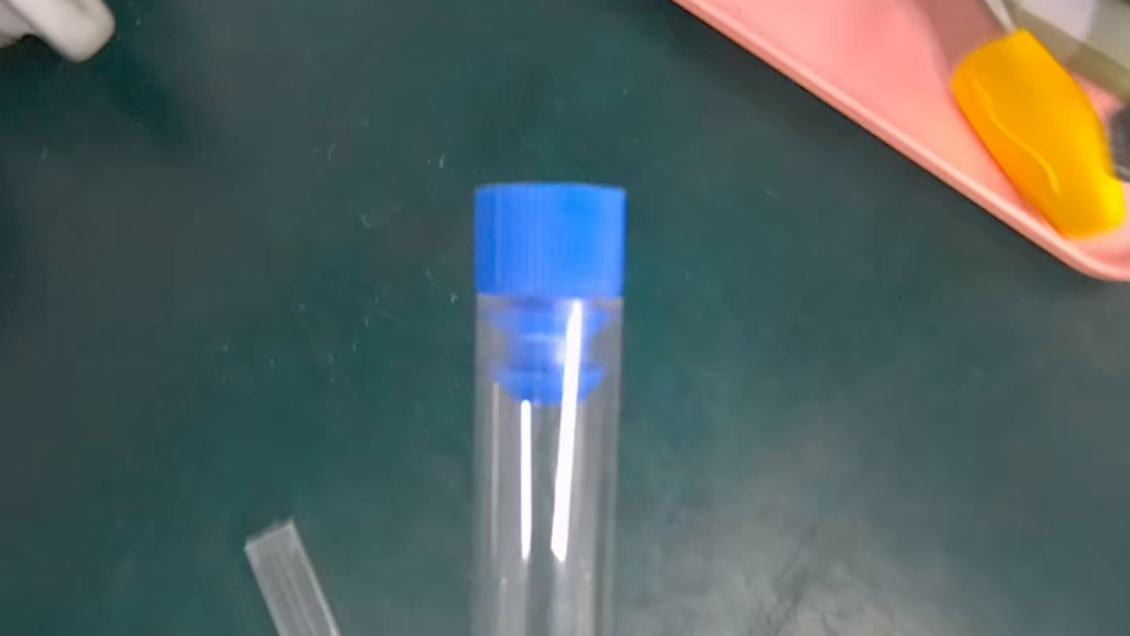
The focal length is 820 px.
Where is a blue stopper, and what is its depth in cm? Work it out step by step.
Pixel: (549, 231)
Edges: (475, 241), (624, 241)
Span in the image = 624 - 475 = 149 px
True span: about 1.5 cm
Depth = focal length * true span / span in the image = 820 * 1.5 / 149 = 8.3 cm
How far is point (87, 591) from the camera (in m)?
0.248
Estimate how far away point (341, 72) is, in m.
0.268
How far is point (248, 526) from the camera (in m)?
0.252
